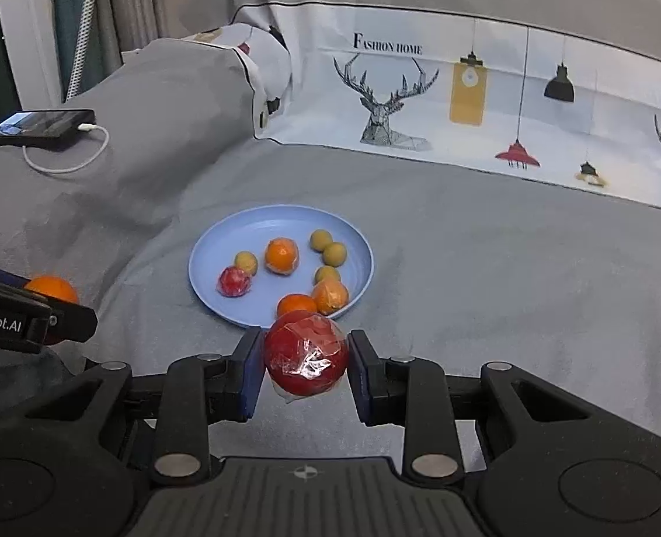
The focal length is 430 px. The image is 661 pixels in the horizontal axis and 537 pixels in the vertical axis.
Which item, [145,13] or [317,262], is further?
[145,13]

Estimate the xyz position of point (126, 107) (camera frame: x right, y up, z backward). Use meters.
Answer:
(-0.249, 0.194, -0.466)

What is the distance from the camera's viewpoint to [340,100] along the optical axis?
769 millimetres

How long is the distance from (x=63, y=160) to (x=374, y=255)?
361 millimetres

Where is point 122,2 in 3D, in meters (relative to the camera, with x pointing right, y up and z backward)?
(-0.486, 0.619, -0.800)

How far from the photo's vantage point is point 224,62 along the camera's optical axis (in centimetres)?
60.8

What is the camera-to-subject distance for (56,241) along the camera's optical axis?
1.191ft

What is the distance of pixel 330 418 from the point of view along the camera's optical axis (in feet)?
1.15

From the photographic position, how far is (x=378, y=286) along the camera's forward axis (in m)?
0.47

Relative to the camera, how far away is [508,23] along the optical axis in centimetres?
62.4

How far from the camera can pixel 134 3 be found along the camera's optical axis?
856 mm

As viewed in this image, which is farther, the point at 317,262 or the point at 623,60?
the point at 623,60

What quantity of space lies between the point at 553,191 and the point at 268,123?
504 mm

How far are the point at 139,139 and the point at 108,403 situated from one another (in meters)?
0.45

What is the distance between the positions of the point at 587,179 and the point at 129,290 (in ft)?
2.31

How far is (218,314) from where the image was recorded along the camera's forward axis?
0.42m

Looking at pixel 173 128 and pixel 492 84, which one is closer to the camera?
pixel 173 128
